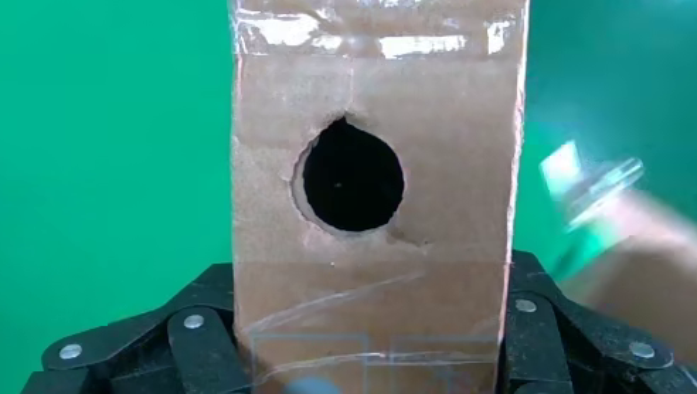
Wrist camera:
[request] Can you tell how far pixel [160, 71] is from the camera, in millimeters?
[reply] It's roughly 624 millimeters from the lens.
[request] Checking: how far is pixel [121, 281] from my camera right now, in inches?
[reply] Roughly 22.6 inches.
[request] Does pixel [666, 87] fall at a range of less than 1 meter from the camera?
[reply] yes
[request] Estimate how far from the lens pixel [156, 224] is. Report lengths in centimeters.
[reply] Looks like 58.2 centimeters.
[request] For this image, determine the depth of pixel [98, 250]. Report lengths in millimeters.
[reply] Approximately 586 millimeters.
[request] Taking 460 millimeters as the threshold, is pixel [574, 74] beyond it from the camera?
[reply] yes
